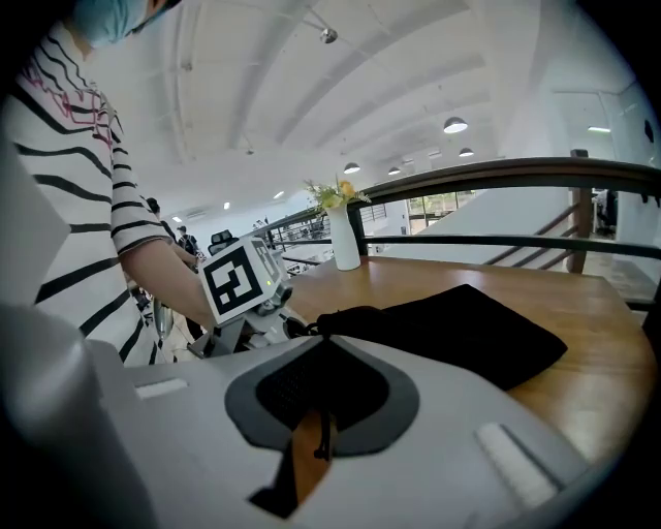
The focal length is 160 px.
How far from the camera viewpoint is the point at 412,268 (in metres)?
0.46

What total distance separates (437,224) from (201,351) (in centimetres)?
211.4

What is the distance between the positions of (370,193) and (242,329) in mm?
644

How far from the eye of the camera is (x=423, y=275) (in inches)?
15.73

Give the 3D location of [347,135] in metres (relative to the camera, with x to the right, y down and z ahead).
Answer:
(0.521, -3.439, 3.627)

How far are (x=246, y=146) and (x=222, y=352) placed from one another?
4.32m

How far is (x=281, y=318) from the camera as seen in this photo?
7.31 inches

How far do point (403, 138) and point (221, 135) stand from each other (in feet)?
15.37

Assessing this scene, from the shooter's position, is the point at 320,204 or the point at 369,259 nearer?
the point at 320,204

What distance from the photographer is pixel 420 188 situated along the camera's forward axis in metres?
0.47

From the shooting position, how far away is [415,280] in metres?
0.39

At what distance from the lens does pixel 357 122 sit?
316.6 centimetres

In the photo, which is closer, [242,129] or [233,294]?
[233,294]

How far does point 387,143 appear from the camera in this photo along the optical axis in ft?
12.67

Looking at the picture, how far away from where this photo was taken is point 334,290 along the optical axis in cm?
45.5

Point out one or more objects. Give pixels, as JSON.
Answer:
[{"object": "thin dark drawstring", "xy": [323, 443]}]

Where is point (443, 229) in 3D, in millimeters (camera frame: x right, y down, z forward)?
(1320, -352, 1544)

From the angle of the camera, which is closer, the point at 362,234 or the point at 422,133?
the point at 362,234
